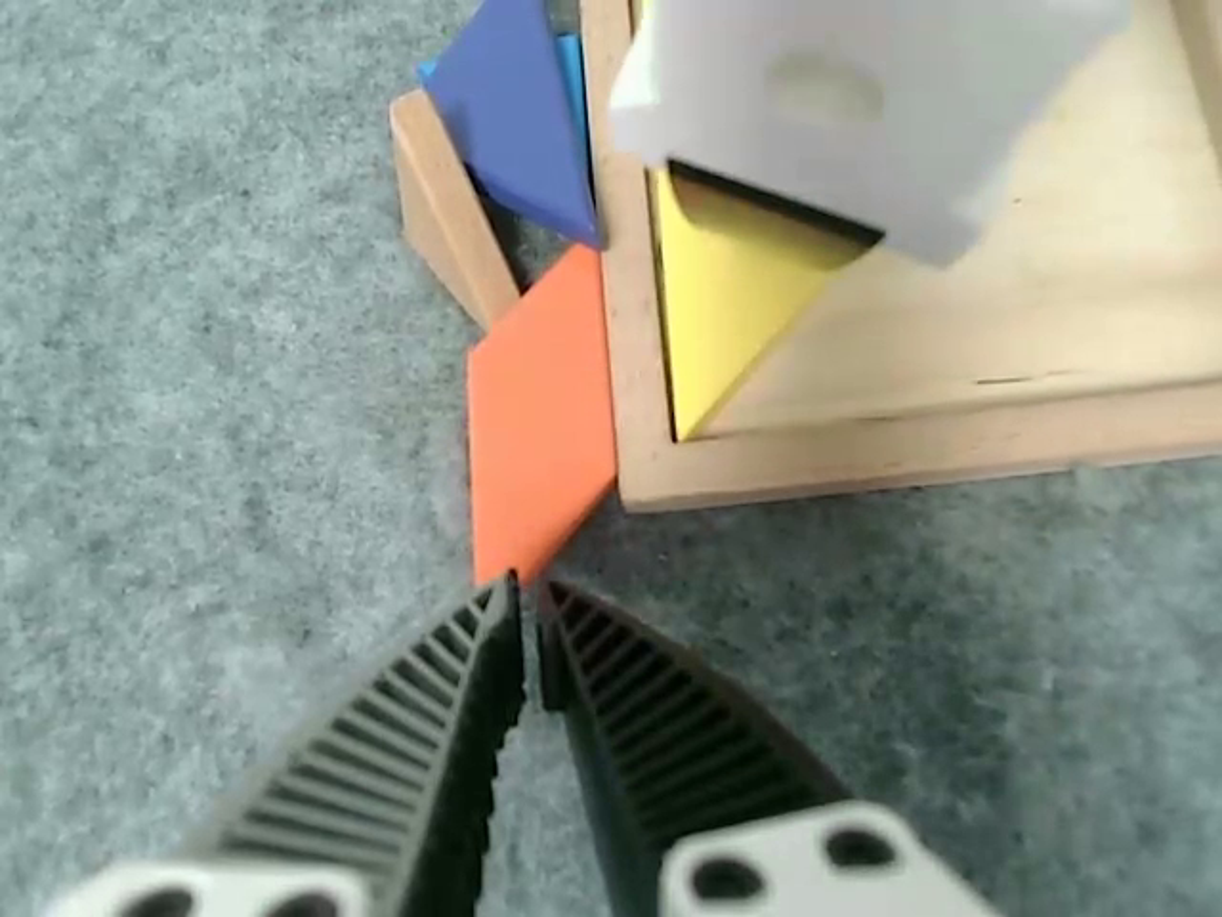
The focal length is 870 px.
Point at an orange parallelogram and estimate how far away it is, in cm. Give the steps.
Pixel: (545, 411)
Endpoints: (535, 281), (546, 564)
Apparent size = sqrt((546 - 535)^2 + (564 - 281)^2) = 283 px
Physical size: about 4.7 cm
Depth = focal length * physical size / apparent size = 870 * 4.7 / 283 = 14.4 cm
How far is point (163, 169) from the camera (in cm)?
17.1
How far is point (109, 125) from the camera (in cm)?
17.5
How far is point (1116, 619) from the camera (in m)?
0.129
